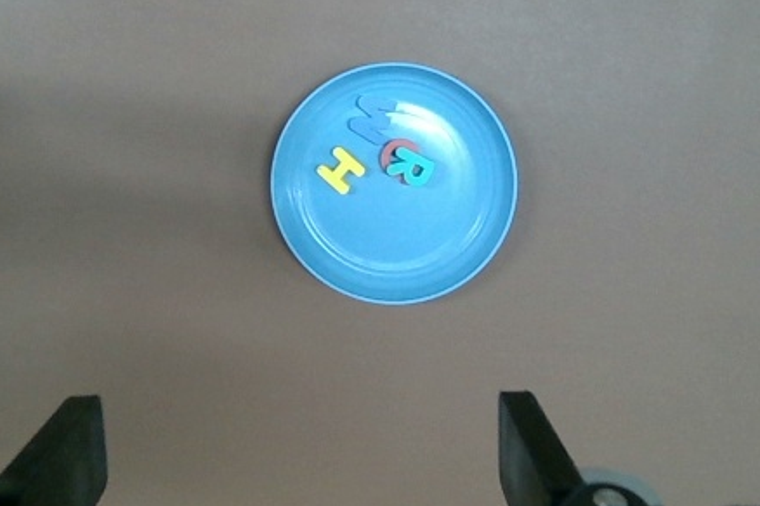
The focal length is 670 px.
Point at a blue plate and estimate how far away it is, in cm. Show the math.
Position in the image: (396, 165)
Edges: (271, 183), (516, 183)
Span in pixels = 516 − 271 = 245 px
Actual span ≈ 19.7 cm
Depth = focal length × actual span ÷ span in pixels = 670 × 19.7 ÷ 245 = 53.9 cm
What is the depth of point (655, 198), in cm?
55.0
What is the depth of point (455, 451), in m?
0.589
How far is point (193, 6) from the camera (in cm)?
55.7
